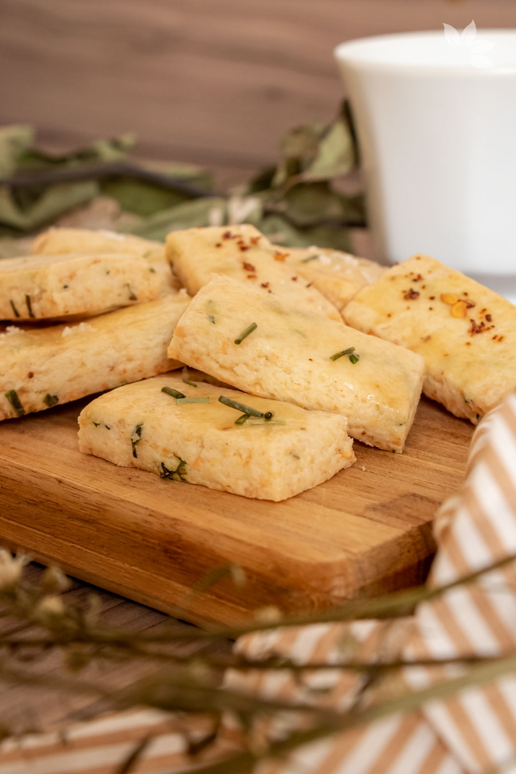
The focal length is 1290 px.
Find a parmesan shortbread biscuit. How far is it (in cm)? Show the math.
Pixel: (216, 439)
Endpoints: (79, 418), (352, 460)
Size in the image = √((352 - 79)² + (460 - 418)²) = 276 px
Actual size ≈ 6.2 cm
Depth = focal length · actual size / size in the image = 1290 · 6.2 / 276 = 29.0 cm
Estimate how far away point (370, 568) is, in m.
0.265
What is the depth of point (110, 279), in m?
0.324
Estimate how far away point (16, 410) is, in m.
0.310
